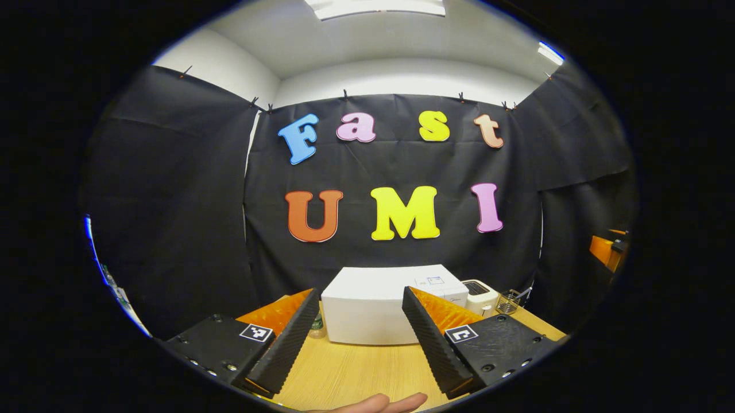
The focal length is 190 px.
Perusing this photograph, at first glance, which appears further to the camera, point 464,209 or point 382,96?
point 382,96

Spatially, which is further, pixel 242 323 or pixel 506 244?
pixel 506 244

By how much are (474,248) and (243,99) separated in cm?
171.2

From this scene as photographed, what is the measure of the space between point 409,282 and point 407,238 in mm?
385

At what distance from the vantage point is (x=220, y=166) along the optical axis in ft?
2.286

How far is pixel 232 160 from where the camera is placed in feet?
2.533

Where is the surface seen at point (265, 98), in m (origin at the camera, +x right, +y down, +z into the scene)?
(-0.744, -0.952, 0.984)

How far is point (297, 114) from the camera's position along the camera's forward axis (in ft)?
3.135

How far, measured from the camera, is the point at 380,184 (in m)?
0.908

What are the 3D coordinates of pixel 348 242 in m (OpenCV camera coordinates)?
(-0.080, 0.183, 0.877)

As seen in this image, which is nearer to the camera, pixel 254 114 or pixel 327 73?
pixel 254 114

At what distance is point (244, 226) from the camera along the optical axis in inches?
33.81

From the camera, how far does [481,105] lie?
86.2 centimetres

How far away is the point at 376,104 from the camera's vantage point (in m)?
0.955

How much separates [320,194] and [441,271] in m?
0.682

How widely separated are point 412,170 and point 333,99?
0.729 m

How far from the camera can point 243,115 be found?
80.3 centimetres

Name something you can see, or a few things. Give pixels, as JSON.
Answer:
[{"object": "wooden table", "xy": [356, 367]}]
